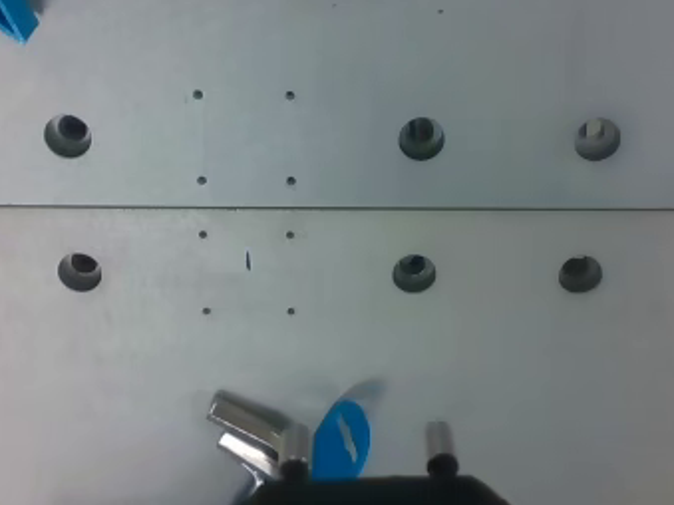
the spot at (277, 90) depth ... 47.2 cm
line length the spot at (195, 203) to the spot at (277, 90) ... 6.0 cm
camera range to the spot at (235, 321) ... 51.8 cm
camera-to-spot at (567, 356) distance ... 52.8 cm
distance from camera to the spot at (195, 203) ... 49.4 cm
